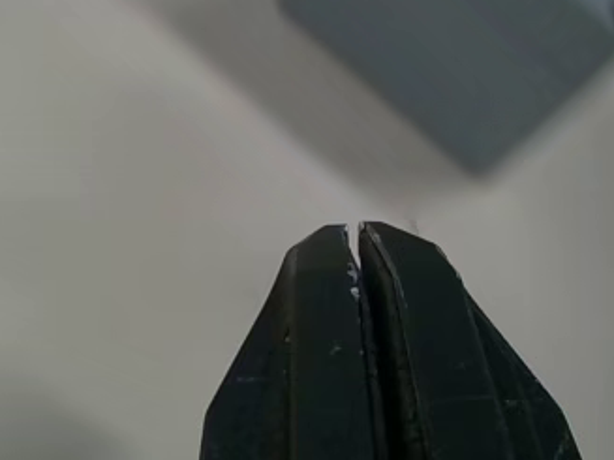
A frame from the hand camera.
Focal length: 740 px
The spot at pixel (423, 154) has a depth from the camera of 18.6 cm.
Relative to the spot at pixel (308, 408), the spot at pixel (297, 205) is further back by 10.5 cm.
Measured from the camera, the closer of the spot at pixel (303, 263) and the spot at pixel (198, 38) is the spot at pixel (303, 263).
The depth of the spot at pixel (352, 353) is 6.8 cm.
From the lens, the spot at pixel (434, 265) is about 7.8 cm away.
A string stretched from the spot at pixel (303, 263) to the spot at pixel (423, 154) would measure 11.2 cm.
